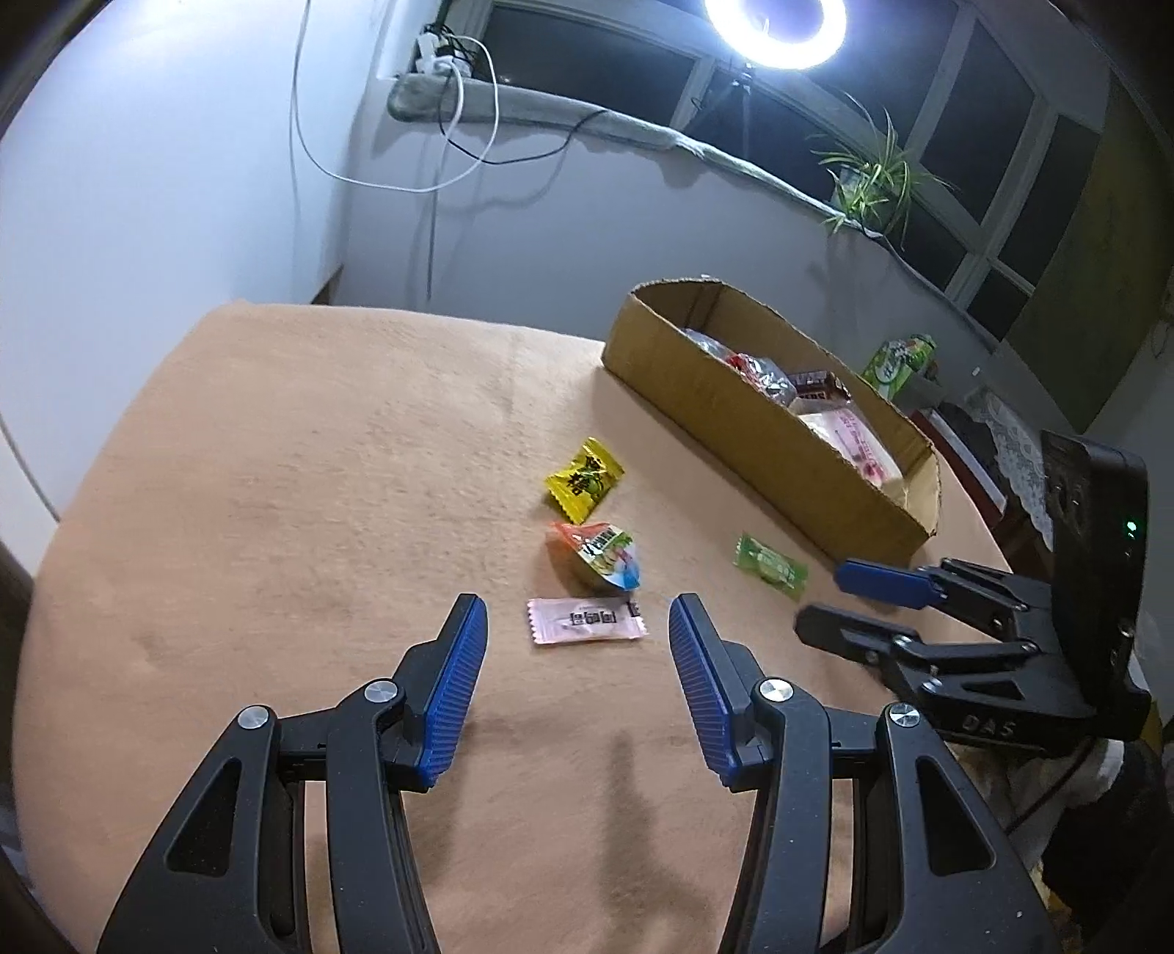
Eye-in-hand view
(1) Coming at the green packet at (789, 574) from the same side as the colourful packet at (593, 472): is that the left or right in the camera image?
[A] left
[B] right
Solution: A
(2) In a right-to-left scan of the image, is the green packet at (789, 574) met after or before the midpoint?
[A] before
[B] after
Solution: A
